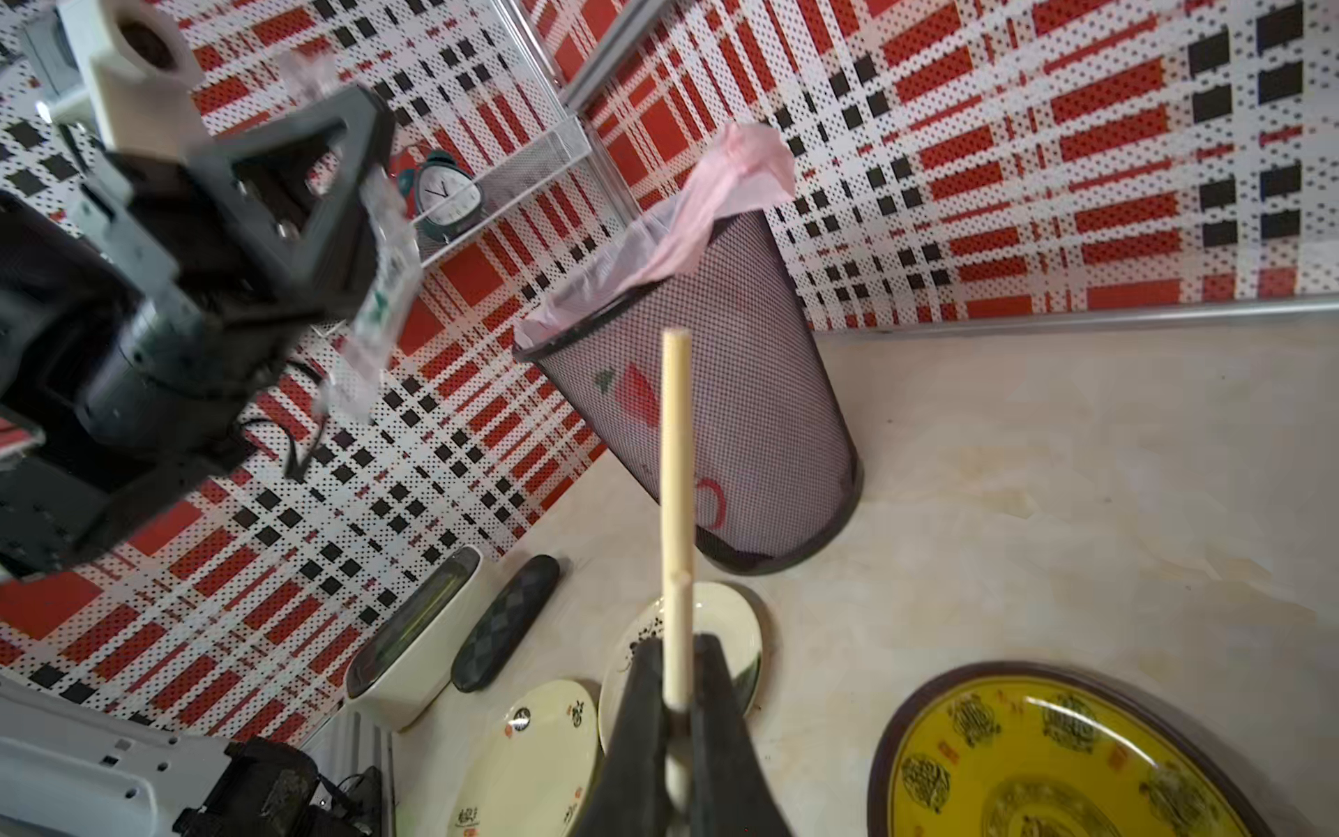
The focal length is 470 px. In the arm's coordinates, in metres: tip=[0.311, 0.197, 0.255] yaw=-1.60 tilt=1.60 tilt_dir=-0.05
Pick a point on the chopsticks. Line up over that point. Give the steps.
Chopsticks: pixel (676, 469)
Going straight down, the gripper lands: below the image
Gap right in the image ≈ 0.022 m
Gap up in the image ≈ 0.004 m
Image right, in the arm's axes = (cos(yaw), sin(yaw)) = (cos(-1.60), sin(-1.60)) = (-0.029, -1.000)
Image up, in the arm's axes = (-sin(yaw), cos(yaw)) = (1.000, -0.029)
Move = gap right × image right + gap up × image up = 0.022 × (-0.029, -1.000) + 0.004 × (1.000, -0.029) = (0.003, -0.022) m
New position = tip + move = (0.311, 0.197) + (0.003, -0.022) = (0.314, 0.175) m
Distance to move = √(0.003² + (-0.022)²) = 0.022 m
Lined up to begin with (within 0.02 m)? 0.022 ≥ 0.02, so no
